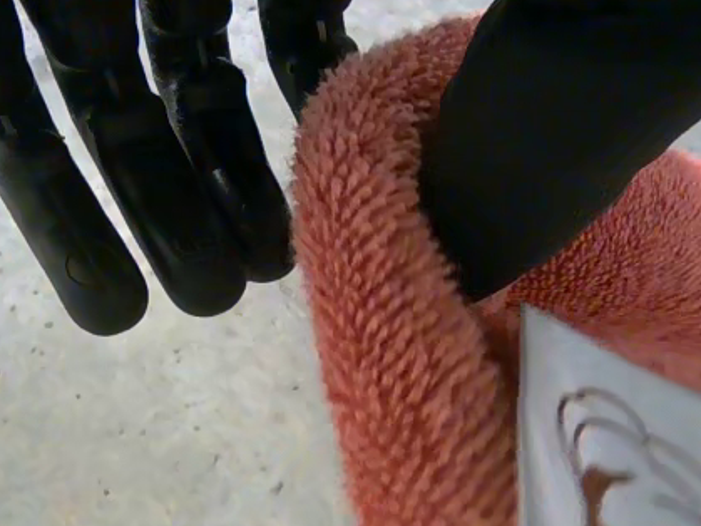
### Can you tell how far point (238, 409) is from the camera (cm)?
Approx. 57.6 centimetres

### Guess how far point (27, 431) is from the lens. (Unit: cm)
Approx. 55.3 centimetres

### What's the z-distance of point (263, 312) from the camera (cm)?
Approx. 62.5 centimetres

